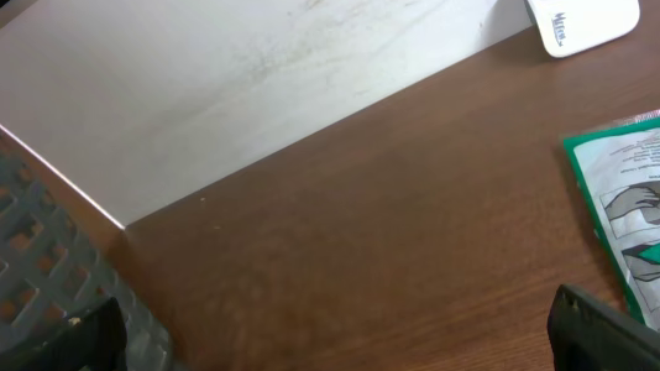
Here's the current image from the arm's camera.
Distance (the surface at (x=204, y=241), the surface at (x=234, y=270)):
11.4 cm.
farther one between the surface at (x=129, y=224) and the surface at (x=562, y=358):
The surface at (x=129, y=224).
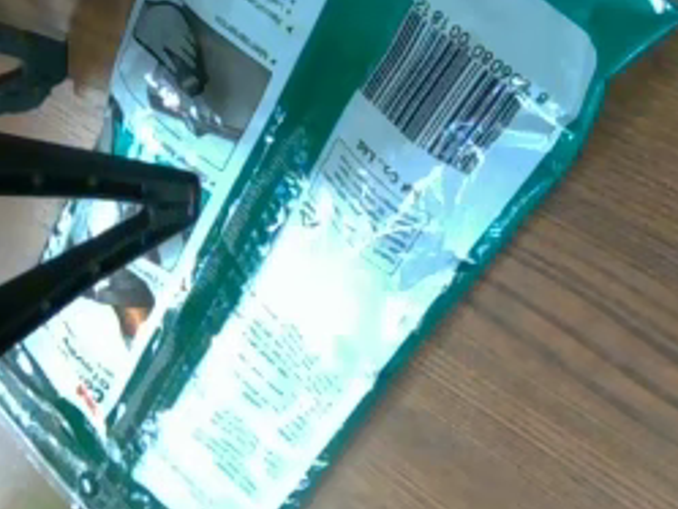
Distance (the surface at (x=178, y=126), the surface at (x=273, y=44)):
4.6 cm.
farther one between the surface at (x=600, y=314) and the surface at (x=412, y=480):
The surface at (x=412, y=480).
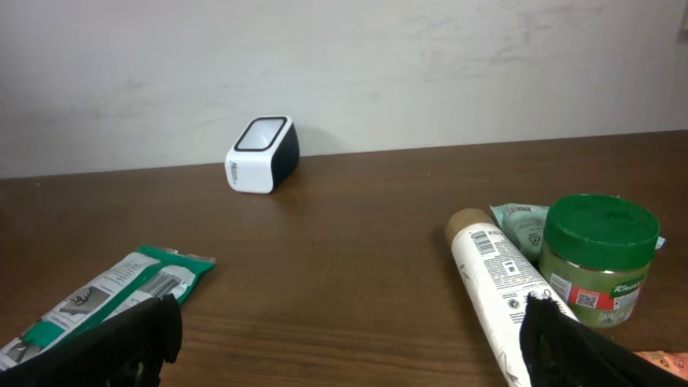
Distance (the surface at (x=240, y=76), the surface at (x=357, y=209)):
33.5 cm.
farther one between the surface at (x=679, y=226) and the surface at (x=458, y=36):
The surface at (x=458, y=36).
